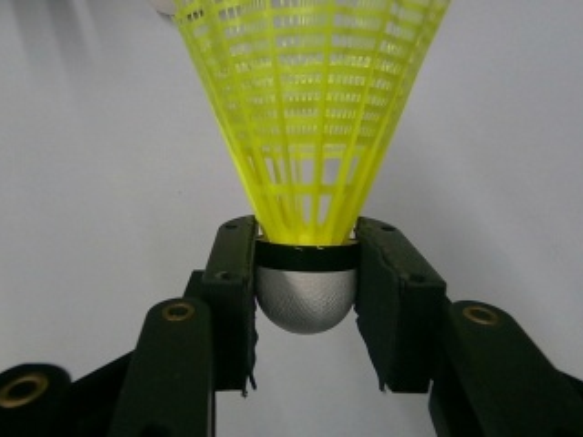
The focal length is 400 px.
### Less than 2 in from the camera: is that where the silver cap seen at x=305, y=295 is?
no

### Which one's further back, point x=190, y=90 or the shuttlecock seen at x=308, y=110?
point x=190, y=90

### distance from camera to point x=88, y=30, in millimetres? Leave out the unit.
287

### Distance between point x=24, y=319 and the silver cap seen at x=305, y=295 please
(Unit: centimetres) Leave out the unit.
20.6

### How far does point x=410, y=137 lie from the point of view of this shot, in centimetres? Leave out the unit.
24.8

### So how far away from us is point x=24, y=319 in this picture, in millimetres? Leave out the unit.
214

